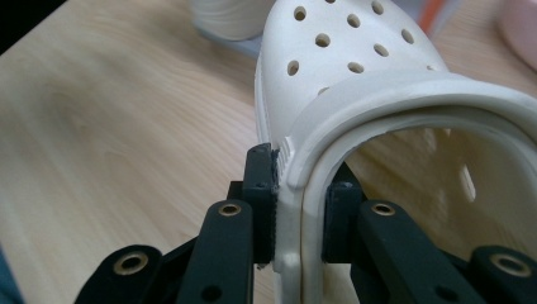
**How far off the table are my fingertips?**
I'd estimate 9.9 cm.

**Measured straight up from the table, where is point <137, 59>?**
It's 0.0 cm up.

